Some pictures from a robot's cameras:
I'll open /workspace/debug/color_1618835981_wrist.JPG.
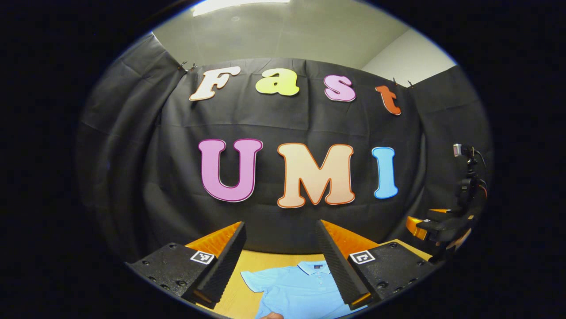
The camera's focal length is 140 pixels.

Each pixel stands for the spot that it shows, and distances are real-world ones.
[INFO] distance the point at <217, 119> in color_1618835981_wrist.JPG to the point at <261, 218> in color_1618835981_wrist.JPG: 56.4 cm
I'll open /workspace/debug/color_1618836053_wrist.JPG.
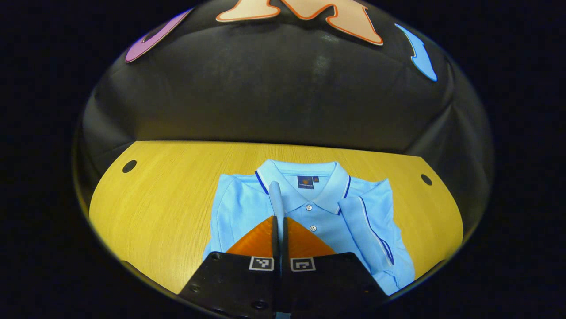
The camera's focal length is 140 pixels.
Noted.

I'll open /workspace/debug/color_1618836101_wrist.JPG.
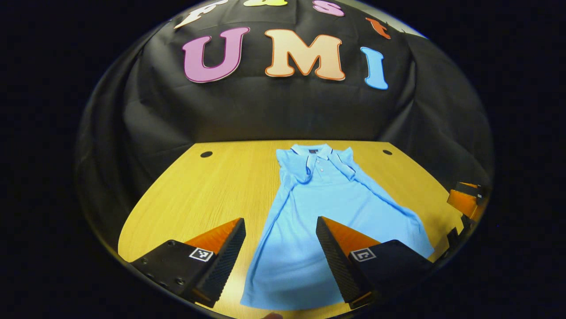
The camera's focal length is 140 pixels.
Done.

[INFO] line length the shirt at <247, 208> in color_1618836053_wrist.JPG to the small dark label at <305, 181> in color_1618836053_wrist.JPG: 10.0 cm
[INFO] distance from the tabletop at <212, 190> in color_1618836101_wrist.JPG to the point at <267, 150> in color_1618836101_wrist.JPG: 27.9 cm
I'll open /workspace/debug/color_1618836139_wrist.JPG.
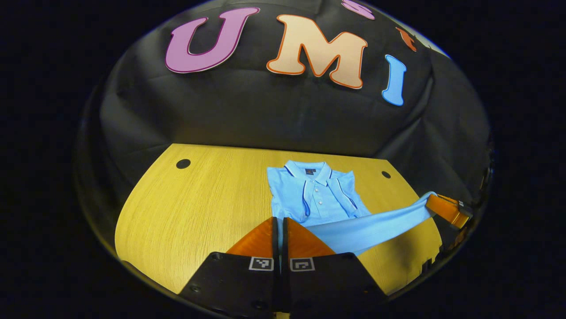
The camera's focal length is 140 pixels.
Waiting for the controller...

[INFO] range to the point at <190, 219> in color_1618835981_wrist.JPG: 53.7 cm
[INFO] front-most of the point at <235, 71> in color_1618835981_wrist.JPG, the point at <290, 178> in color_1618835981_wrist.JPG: the point at <290, 178> in color_1618835981_wrist.JPG
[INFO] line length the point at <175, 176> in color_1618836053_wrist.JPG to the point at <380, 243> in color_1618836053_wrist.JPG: 33.4 cm
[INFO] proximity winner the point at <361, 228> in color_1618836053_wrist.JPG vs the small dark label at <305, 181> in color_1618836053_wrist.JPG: the point at <361, 228> in color_1618836053_wrist.JPG
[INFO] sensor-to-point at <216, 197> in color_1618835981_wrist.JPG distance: 54.3 cm
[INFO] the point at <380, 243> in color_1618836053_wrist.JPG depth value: 11.6 cm
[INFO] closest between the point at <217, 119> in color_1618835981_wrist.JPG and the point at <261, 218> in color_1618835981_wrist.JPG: the point at <261, 218> in color_1618835981_wrist.JPG
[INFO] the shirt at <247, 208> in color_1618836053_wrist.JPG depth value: 17.0 cm
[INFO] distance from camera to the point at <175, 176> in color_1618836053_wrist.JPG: 19.8 cm
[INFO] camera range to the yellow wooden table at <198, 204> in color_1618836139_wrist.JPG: 28.7 cm
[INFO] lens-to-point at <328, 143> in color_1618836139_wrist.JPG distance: 54.2 cm
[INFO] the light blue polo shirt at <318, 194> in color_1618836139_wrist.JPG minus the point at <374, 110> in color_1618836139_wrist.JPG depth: -6.5 cm
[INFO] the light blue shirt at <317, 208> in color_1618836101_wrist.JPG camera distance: 29.4 cm
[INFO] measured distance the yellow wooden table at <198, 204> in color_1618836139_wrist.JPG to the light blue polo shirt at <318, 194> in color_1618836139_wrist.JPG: 31.5 cm
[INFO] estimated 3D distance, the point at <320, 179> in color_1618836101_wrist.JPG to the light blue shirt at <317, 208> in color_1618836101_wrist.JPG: 11.5 cm
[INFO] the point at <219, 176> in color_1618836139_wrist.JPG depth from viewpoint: 37.8 cm
